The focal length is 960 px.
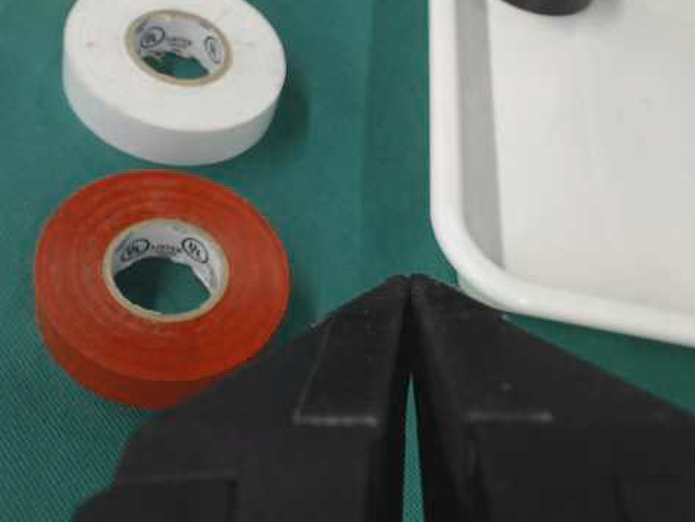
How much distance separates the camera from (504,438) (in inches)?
3.19

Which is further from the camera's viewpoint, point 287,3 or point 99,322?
point 287,3

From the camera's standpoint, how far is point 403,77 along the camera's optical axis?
14.65 inches

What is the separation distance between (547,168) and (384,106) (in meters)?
0.068

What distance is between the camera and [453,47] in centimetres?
33.3

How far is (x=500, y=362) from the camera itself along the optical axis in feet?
0.334

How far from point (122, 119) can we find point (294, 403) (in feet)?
0.744

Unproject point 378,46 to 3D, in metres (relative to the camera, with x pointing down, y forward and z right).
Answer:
(-0.085, 0.378, 0.012)

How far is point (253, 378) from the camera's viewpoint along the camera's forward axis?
3.95 inches

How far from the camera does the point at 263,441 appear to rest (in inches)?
3.21

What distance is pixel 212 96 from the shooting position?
1.027 ft

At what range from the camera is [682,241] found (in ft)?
1.199

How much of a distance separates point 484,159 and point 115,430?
0.568 ft

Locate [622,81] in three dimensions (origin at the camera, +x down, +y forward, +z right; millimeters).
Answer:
(-77, 408, 118)

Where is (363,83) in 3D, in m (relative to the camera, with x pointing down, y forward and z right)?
(-0.068, 0.364, 0.006)

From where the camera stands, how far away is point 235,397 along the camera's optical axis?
0.095 metres

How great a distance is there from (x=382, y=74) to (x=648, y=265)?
12.5 centimetres

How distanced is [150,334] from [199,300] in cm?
3.4

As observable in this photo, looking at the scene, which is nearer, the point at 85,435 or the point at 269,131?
the point at 85,435

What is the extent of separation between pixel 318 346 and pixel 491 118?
0.278m
